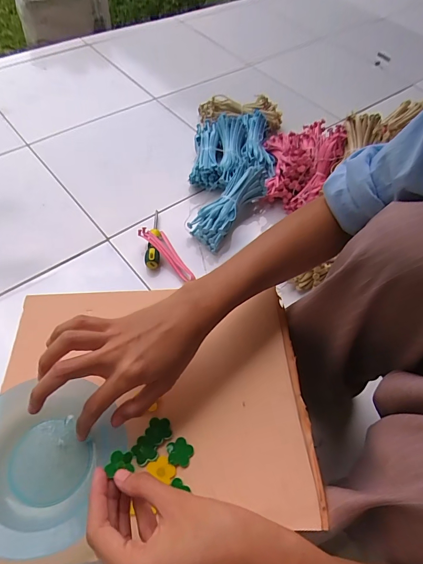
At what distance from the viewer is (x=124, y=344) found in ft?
0.926

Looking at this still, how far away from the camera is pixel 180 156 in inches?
45.63

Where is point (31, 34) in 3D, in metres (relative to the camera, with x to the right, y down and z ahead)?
(-0.715, -0.980, 1.404)

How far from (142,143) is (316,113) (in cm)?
91.3

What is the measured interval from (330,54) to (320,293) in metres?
1.512

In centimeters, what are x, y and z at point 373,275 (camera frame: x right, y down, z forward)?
(12.4, -0.5, 27.0)

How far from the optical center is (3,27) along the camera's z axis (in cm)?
166.5

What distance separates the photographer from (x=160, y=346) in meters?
0.286

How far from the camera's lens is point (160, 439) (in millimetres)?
309

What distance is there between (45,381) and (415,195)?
12.74 inches

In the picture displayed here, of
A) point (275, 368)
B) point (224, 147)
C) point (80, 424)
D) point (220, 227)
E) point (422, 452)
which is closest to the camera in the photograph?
point (422, 452)

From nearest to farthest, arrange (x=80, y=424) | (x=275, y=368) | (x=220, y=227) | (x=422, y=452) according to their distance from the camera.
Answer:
(x=422, y=452), (x=80, y=424), (x=275, y=368), (x=220, y=227)

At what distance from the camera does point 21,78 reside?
3.484ft

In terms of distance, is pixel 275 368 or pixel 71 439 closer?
pixel 71 439

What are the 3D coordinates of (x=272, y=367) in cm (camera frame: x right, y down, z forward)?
(6.2, 8.7, 35.3)

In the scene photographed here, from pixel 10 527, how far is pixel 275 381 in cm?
24.7

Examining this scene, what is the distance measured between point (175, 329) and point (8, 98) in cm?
116.3

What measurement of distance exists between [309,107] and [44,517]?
1672mm

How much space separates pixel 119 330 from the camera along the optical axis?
0.979 ft

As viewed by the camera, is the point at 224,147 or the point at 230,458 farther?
the point at 224,147

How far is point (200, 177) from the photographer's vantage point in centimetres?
79.3

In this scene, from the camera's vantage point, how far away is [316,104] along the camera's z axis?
1.551 meters

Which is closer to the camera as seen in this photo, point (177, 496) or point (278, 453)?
point (177, 496)
